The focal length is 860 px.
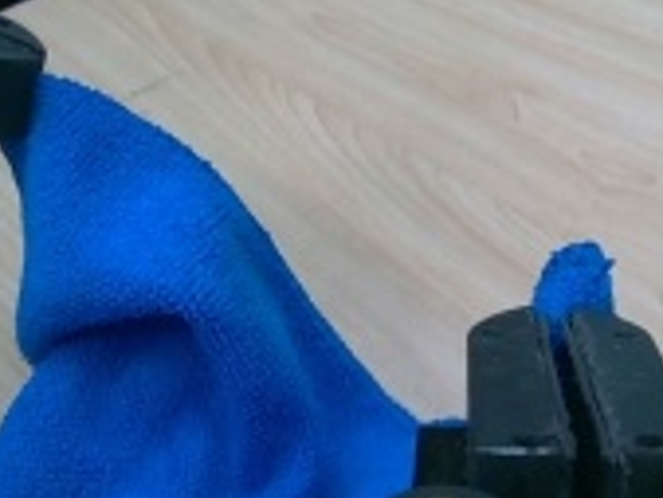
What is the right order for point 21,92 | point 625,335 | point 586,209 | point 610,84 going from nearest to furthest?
1. point 625,335
2. point 21,92
3. point 586,209
4. point 610,84

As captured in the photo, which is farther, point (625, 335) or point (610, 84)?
point (610, 84)

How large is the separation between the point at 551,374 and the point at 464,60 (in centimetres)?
36.0

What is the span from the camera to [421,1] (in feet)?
1.578

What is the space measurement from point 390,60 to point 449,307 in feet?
0.580

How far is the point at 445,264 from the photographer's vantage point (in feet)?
1.069

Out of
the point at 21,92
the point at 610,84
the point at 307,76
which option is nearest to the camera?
the point at 21,92

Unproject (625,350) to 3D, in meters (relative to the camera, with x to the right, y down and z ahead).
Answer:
(0.032, 0.011, 0.090)

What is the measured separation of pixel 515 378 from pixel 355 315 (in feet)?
0.749

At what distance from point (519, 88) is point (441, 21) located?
78 mm

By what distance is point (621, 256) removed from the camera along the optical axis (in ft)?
1.016

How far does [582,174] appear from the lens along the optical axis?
1.144ft

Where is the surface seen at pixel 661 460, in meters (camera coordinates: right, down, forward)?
(0.029, 0.018, 0.069)

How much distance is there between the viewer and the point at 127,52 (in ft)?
1.620

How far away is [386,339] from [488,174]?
9.7 centimetres

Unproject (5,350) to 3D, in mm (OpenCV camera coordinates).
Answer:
(-119, 39, 339)

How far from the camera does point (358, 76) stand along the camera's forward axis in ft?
1.430

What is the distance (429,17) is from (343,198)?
151 mm

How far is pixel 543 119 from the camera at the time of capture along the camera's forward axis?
0.381 m

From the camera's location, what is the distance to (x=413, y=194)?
36.0cm

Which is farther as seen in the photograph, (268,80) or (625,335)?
(268,80)

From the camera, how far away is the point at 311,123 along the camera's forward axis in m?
0.412
